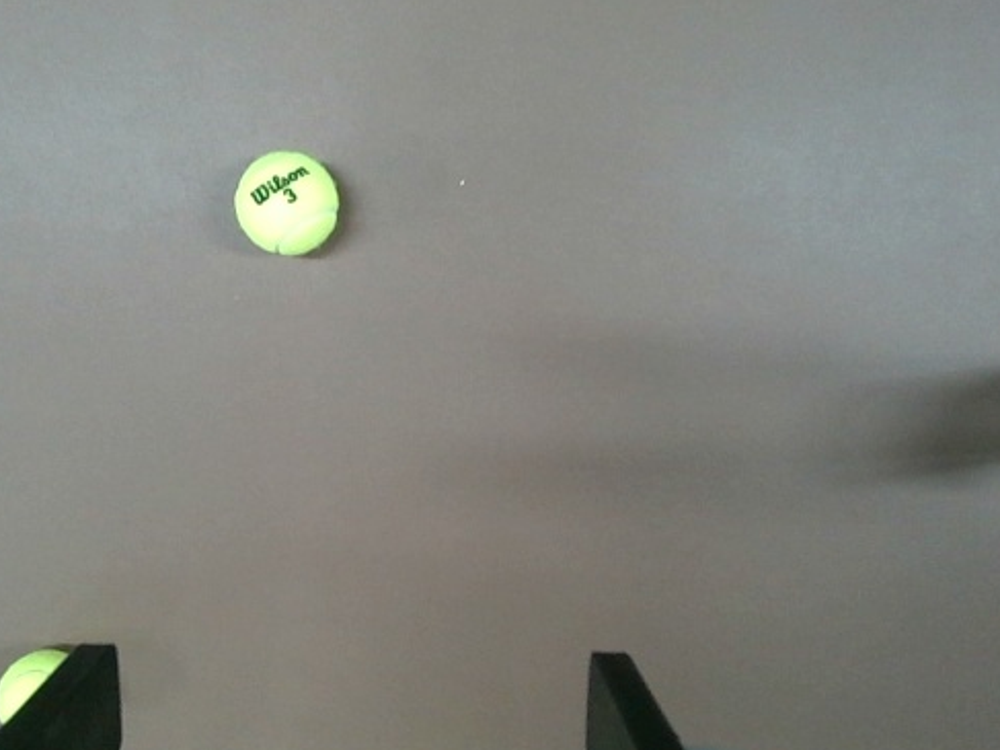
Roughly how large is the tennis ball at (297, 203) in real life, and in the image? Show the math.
True size ≈ 6.7 cm
Opposite edges: (235, 203), (337, 203)
Size in pixels = 337 − 235 = 102 px
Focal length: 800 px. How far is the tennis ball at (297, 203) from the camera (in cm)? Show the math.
Depth = focal length × true size / size in pixels = 800 × 6.7 / 102 = 52.5 cm
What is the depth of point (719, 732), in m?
0.653
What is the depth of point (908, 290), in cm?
58.6
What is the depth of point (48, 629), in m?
0.636
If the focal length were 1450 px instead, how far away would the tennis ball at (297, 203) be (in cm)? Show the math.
Depth = focal length × true size / size in pixels = 1450 × 6.7 / 102 = 95.2 cm
